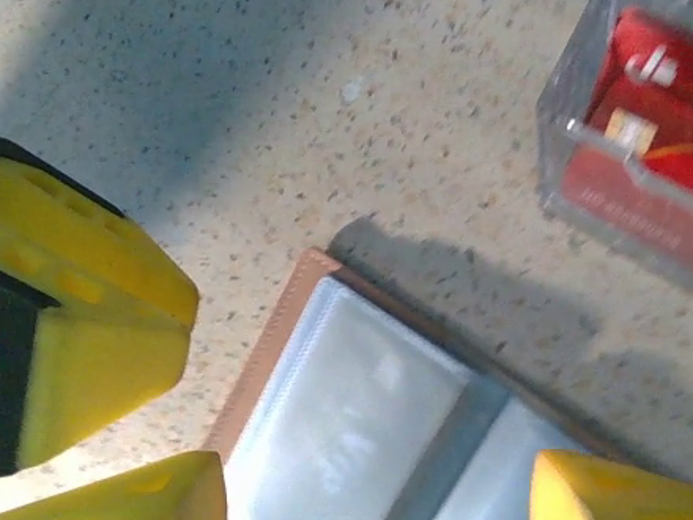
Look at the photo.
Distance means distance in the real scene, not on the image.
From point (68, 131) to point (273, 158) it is 119 mm.
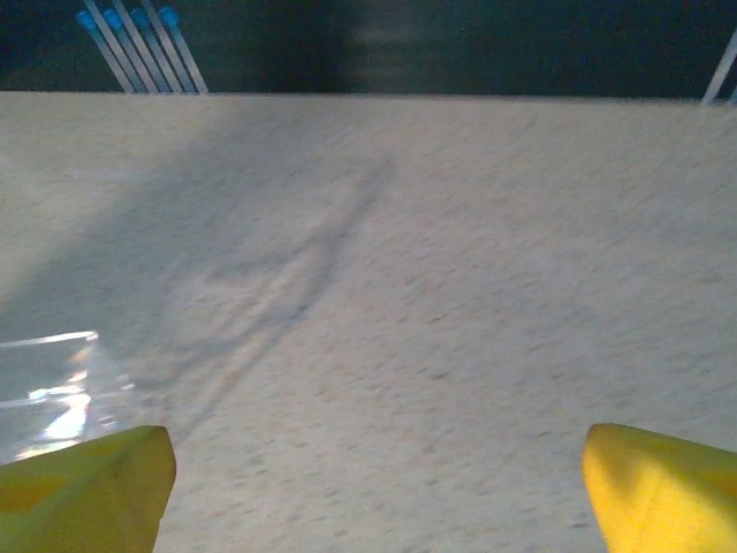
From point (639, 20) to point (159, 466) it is 421 mm.
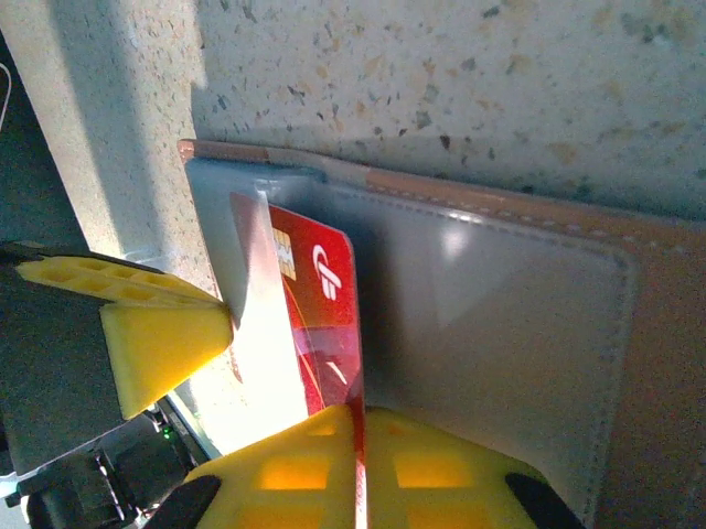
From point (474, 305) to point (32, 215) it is 689 mm.
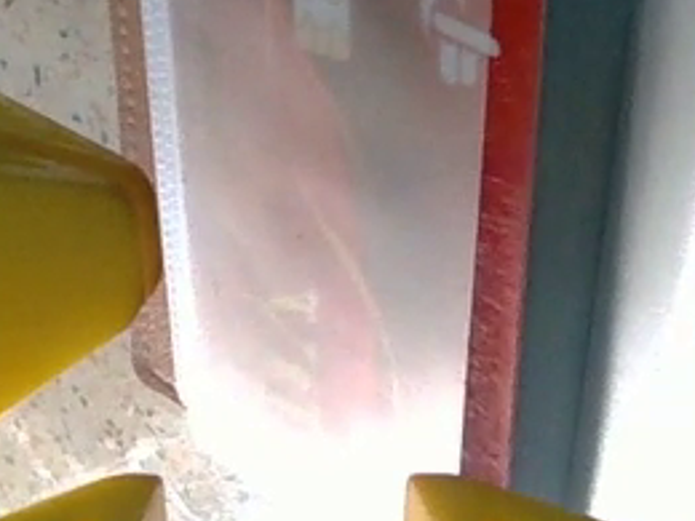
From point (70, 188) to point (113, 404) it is 122 mm.
